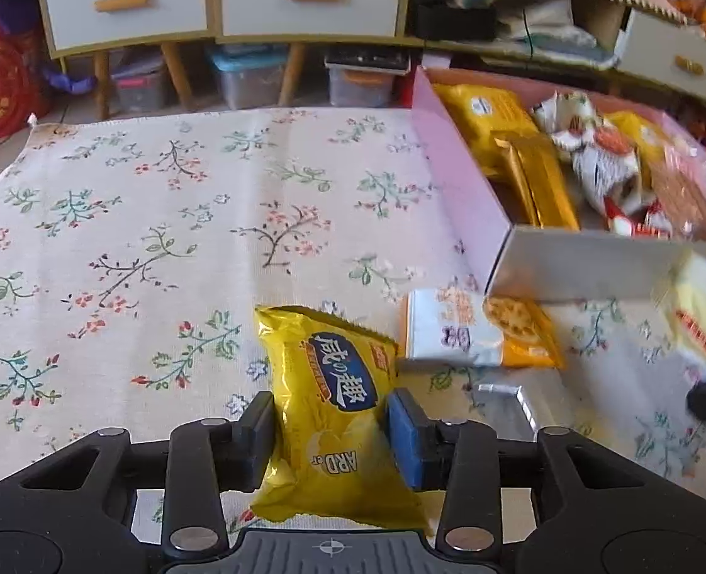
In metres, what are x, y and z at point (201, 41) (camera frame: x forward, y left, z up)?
(0.919, 0.336, 0.555)

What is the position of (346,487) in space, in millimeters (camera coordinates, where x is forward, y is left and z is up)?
(119, 1, -54)

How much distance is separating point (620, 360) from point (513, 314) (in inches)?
2.60

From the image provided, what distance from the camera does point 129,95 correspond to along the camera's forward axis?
95.9 cm

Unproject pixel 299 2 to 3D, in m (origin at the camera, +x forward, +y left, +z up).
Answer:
(0.823, 0.102, 0.575)

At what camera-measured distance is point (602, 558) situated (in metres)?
0.051

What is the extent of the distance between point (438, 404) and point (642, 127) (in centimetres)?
27.9

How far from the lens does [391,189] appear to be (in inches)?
11.47

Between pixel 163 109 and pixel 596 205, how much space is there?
1029mm

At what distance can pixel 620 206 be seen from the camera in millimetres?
252

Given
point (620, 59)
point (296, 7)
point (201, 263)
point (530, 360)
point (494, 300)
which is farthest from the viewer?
point (620, 59)

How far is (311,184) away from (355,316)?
10.6cm

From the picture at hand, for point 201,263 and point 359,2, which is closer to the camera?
point 201,263

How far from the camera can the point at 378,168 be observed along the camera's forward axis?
0.307 m

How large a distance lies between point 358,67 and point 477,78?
2.330ft

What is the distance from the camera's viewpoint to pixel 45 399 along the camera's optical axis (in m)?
0.171

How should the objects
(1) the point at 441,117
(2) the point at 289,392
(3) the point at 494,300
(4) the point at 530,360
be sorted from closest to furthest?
(2) the point at 289,392
(4) the point at 530,360
(3) the point at 494,300
(1) the point at 441,117

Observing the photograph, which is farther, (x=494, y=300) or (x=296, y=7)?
(x=296, y=7)

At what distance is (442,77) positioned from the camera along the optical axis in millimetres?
327

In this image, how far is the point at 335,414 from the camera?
0.129 m

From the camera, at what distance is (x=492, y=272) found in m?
0.213

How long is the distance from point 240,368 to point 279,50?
94.8 centimetres

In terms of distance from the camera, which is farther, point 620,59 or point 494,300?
point 620,59
